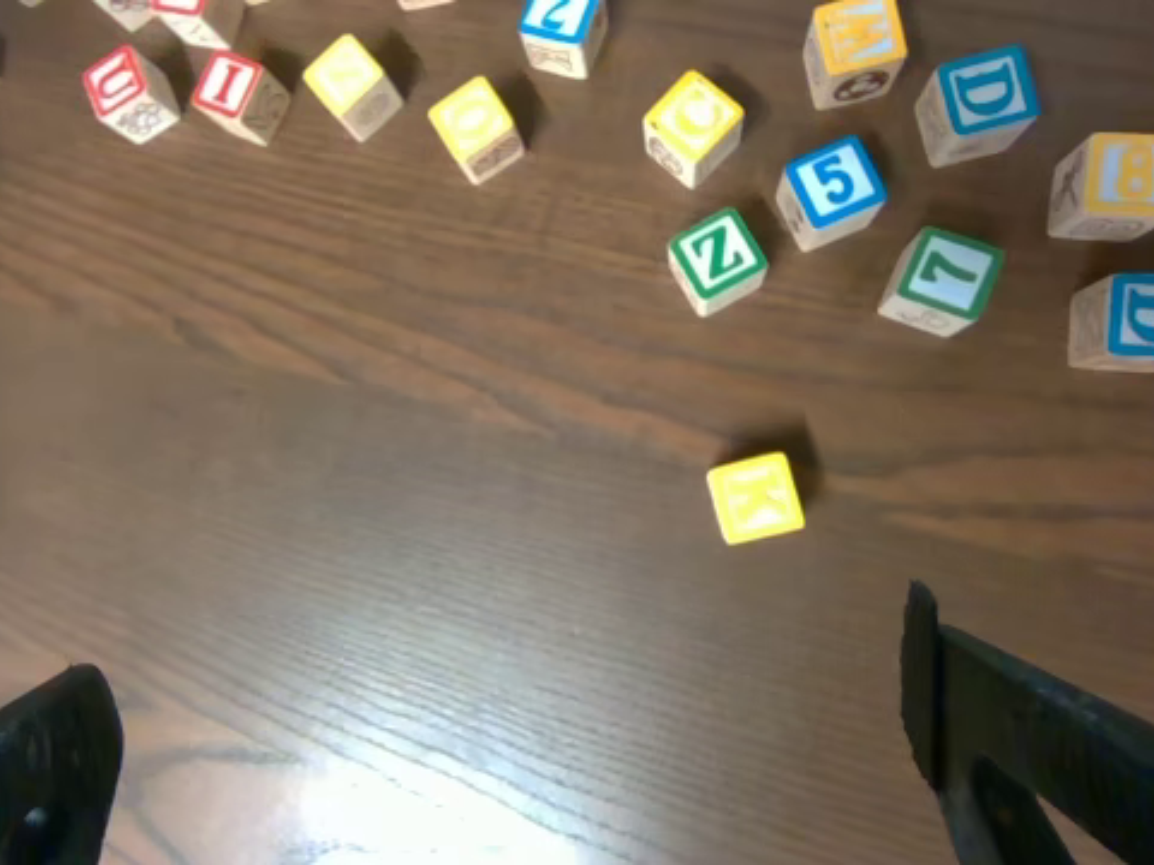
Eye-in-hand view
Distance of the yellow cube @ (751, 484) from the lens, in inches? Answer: 11.9
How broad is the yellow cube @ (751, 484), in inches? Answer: 1.2
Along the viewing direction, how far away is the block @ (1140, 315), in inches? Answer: 10.9
